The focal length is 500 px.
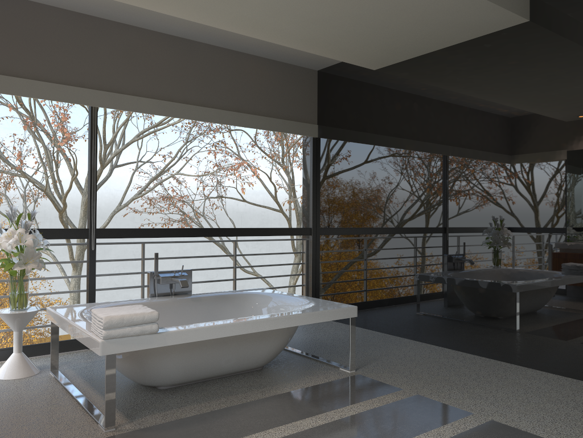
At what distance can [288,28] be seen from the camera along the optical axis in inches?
168

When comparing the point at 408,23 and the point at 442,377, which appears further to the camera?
the point at 408,23

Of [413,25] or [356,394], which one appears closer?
[356,394]

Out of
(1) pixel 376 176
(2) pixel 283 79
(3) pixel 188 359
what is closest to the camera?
(3) pixel 188 359

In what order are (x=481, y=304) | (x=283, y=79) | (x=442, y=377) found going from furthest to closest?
1. (x=283, y=79)
2. (x=481, y=304)
3. (x=442, y=377)

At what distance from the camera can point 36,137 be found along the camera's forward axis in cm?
1466

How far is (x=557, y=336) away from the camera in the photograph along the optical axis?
386 centimetres

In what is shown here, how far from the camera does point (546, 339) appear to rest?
3924mm

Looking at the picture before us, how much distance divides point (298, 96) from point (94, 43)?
234 centimetres

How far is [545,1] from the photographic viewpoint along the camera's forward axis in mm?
3967

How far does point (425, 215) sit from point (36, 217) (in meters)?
4.22

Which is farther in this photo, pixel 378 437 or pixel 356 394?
pixel 356 394

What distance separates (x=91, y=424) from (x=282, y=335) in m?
1.44

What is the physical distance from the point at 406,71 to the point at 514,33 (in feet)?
3.72

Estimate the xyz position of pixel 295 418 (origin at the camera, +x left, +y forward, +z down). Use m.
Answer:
(-0.02, 2.98, 1.20)

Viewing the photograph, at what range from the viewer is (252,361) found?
374 cm

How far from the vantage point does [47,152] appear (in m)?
14.0

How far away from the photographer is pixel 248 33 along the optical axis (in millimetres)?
4391

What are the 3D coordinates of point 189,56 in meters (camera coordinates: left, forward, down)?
(1.04, 5.13, -1.60)

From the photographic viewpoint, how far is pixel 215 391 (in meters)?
3.43

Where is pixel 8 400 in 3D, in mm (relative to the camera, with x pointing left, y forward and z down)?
(1815, 3234, 1194)

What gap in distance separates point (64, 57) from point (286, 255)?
4.38 m

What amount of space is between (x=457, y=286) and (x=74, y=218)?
4.30 metres
